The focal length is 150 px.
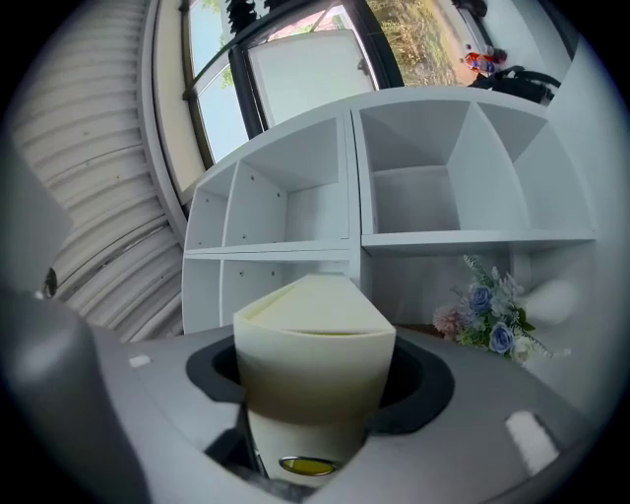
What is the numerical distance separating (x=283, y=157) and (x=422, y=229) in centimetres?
48.9

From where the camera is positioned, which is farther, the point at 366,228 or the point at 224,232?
the point at 224,232

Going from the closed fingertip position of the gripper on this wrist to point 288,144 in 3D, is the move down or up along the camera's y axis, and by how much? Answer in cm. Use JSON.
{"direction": "up", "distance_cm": 30.7}

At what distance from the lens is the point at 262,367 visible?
6.0 cm

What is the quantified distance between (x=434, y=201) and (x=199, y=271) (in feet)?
2.926

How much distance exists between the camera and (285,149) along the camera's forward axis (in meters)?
0.325

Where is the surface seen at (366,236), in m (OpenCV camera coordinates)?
(0.065, -0.018, 0.190)

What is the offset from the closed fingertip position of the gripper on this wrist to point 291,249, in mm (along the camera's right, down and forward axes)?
(-34, -54, 133)

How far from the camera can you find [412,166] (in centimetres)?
35.6

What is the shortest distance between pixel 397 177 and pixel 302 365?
0.541 metres

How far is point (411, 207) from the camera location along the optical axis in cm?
43.3

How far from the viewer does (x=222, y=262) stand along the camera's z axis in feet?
1.053

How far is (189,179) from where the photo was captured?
94.2cm

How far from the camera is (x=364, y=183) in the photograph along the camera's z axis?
200mm

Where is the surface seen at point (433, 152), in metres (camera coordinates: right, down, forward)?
(0.299, -0.252, 0.281)

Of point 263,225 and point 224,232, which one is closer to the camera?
point 224,232

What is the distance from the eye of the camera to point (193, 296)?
18.36 inches

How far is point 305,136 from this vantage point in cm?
28.4

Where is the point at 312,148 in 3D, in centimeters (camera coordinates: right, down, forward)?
(-1.2, -25.1, 32.2)

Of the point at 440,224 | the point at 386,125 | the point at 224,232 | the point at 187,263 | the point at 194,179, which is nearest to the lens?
the point at 386,125

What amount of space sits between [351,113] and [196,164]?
1438 millimetres

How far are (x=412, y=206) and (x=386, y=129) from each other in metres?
0.272

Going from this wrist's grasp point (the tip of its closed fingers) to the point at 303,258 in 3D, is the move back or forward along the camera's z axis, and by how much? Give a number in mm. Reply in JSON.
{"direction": "forward", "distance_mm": 121}

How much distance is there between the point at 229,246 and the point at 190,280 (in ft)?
1.073

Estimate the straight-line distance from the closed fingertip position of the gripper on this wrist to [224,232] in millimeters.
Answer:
325

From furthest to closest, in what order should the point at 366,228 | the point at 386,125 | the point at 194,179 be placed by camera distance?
the point at 194,179
the point at 386,125
the point at 366,228
